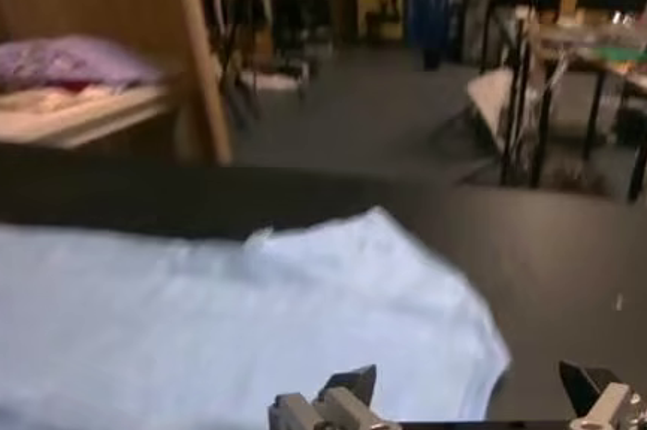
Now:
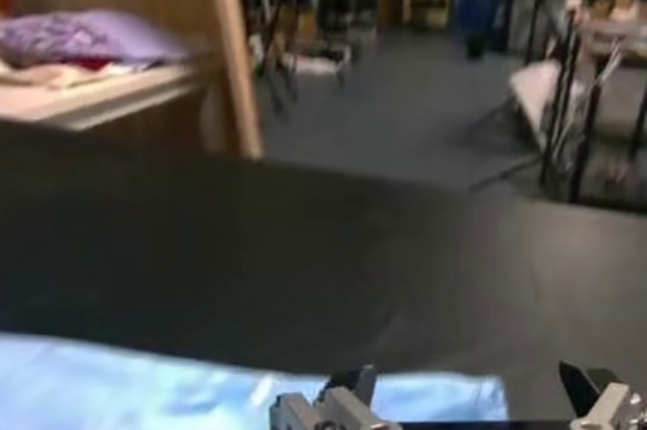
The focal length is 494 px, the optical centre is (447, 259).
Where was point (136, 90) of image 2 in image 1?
[115, 110]
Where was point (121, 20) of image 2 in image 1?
[98, 45]
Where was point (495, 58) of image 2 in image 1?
[451, 68]
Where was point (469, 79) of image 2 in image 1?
[428, 89]
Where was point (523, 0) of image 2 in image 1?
[475, 12]
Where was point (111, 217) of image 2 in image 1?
[124, 218]
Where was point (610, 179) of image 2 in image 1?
[567, 177]
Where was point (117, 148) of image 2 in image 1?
[114, 162]
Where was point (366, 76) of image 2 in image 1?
[326, 91]
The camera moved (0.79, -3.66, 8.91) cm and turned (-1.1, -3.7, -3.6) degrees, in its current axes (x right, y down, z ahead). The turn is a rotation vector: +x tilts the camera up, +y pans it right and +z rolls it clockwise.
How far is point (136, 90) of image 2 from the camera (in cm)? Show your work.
In image 1: (115, 110)
Lens distortion: small
With the camera's turn undone = (115, 110) rotated by (1.1, 3.7, 3.6) degrees = (167, 87)
Shift in x = 167 − 136 = 31 px
Pixels from centre = 167 − 447 = -280 px
Depth = (focal length × move right − pixels from centre × move ahead) / shift = (494 × 0.79 − (-280) × 8.91) / 31 = (390.26 − (-2494.8)) / 31 = 2885.06 / 31 = 93.1 cm
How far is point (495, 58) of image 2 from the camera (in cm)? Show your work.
In image 1: (451, 68)
Lens distortion: small
With the camera's turn undone = (451, 68) rotated by (1.1, 3.7, 3.6) degrees = (496, 58)
Shift in x = 496 − 495 = 1 px, too small to triangulate
Depth ≈ 549.4 cm
